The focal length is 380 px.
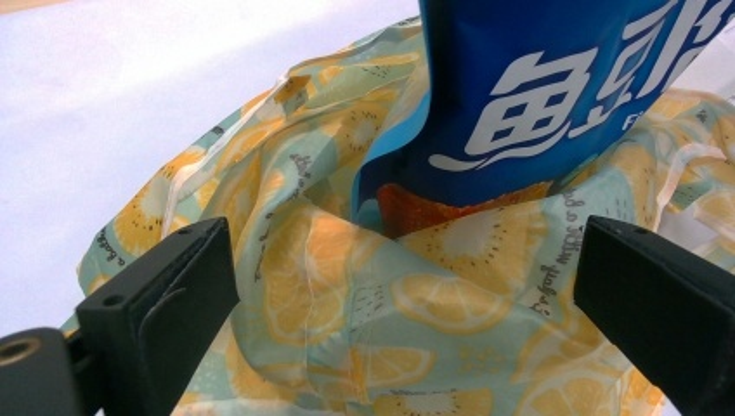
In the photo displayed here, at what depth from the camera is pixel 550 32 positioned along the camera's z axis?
0.069 metres

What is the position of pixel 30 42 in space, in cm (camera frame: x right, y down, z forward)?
(-23.7, -11.7, 26.3)

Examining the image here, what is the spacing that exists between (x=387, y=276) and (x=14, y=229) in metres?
0.218

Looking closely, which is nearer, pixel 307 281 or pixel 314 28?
pixel 307 281

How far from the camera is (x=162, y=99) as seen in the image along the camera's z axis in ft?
0.839

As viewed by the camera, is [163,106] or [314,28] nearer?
[163,106]

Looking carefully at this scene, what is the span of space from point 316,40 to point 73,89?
174 millimetres

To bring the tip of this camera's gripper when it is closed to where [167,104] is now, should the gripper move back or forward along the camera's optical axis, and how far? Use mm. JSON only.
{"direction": "forward", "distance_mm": 141}

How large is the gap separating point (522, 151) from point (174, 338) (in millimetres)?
88

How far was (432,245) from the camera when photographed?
12.1cm

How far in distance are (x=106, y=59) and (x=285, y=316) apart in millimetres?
262

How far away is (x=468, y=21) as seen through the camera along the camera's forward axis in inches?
2.50

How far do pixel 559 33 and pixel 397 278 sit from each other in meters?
0.073

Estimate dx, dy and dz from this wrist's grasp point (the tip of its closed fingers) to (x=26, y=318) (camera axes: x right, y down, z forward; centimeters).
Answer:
(-17.8, 4.7, 7.1)

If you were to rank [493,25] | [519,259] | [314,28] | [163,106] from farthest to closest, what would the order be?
[314,28], [163,106], [519,259], [493,25]

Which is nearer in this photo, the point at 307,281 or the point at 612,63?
the point at 612,63

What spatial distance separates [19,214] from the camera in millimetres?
207

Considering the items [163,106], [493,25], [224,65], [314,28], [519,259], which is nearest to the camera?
[493,25]

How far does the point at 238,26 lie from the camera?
0.300 m

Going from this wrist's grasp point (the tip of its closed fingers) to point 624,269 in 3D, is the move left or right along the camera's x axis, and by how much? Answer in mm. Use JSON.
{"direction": "right", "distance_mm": 40}

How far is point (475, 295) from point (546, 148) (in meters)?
0.045

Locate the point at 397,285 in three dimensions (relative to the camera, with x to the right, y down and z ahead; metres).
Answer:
(0.009, 0.023, 0.111)

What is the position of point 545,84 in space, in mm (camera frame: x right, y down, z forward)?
(38, -27, 80)

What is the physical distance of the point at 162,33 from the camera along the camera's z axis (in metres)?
0.284

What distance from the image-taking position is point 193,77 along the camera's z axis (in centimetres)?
26.9

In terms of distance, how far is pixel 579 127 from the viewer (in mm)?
101

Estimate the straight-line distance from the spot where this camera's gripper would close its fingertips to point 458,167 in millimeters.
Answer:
26
